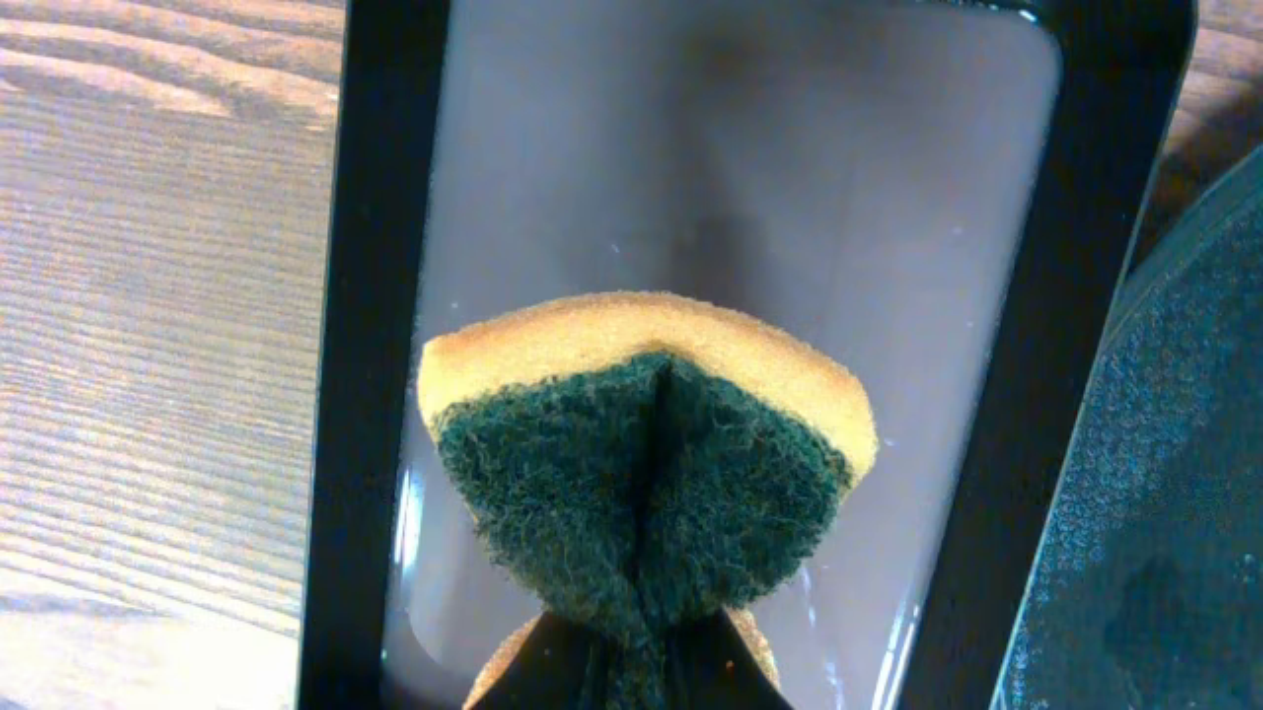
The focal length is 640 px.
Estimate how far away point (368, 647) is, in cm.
21.2
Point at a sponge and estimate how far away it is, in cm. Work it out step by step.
Location: (656, 436)
Edge pixels: (497, 562), (790, 338)
Size in pixels = sqrt((790 - 497)**2 + (562 - 338)**2) = 369 px
Actual size ~ 4.5 cm
Distance from the camera = focal length * actual size / size in pixels = 640 * 4.5 / 369 = 7.8 cm
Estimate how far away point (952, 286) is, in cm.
18.3
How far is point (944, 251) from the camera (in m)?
0.182
